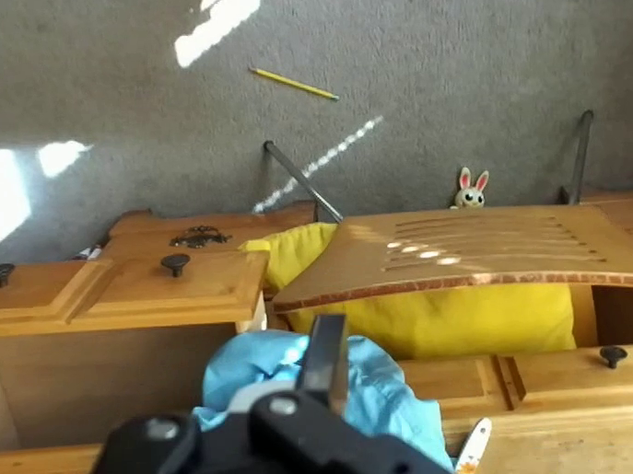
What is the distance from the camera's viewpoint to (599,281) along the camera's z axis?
0.542 m

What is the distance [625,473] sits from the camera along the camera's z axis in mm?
696

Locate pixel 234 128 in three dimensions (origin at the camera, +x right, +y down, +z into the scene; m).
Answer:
(-0.155, -0.211, 1.355)

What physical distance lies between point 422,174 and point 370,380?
74.8 cm

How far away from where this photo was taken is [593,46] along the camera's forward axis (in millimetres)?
1222

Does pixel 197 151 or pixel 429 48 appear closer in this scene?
pixel 429 48

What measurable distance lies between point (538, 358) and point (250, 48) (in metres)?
0.802

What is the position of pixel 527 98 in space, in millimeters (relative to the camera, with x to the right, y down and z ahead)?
(407, -270, 1272)

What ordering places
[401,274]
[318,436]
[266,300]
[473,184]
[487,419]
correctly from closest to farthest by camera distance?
1. [318,436]
2. [401,274]
3. [487,419]
4. [266,300]
5. [473,184]

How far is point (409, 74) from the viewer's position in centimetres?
127.5

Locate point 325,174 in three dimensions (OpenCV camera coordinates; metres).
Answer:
(0.021, -0.126, 1.375)

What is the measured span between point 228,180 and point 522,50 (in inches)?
24.88

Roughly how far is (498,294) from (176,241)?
0.642 m

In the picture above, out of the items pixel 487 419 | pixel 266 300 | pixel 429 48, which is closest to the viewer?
pixel 487 419

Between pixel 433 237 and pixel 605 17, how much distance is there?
742 millimetres

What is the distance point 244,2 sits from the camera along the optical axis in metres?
1.250

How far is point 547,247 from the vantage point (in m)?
0.637

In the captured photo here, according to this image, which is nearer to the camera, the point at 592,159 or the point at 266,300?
the point at 266,300

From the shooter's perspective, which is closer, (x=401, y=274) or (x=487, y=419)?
(x=401, y=274)

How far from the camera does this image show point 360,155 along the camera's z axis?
135.1 centimetres

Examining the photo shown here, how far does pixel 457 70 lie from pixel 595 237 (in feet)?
2.164

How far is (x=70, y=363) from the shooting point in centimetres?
86.5

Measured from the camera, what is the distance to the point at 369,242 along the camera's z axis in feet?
2.538
